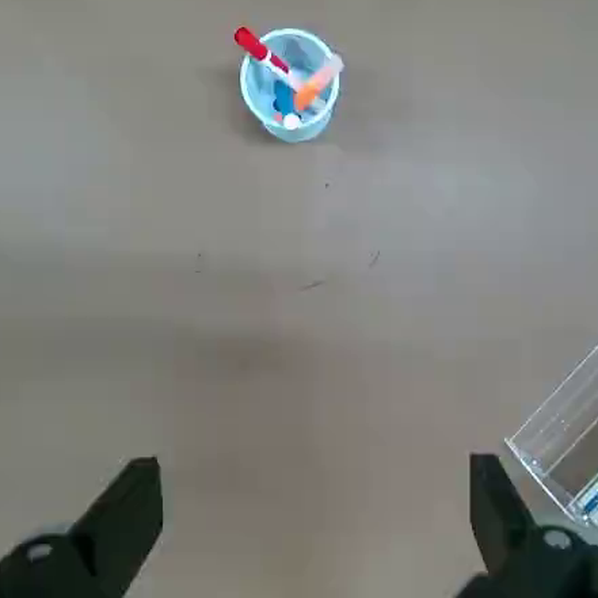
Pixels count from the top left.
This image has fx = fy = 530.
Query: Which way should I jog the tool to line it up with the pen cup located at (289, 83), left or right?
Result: Should be left.
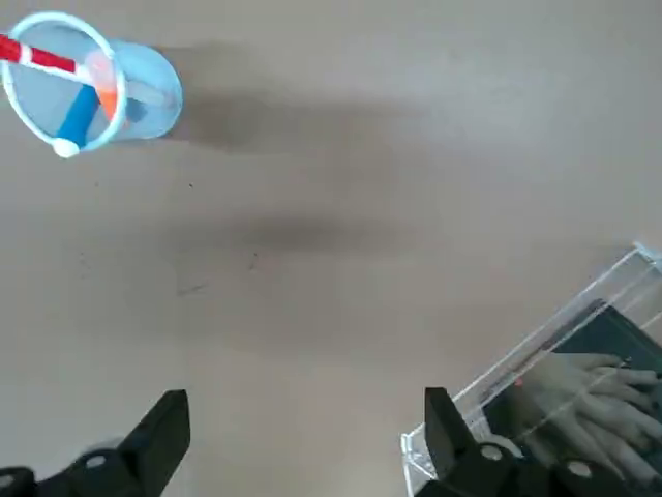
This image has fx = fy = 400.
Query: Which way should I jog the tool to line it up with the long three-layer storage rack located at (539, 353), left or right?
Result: Should be right.
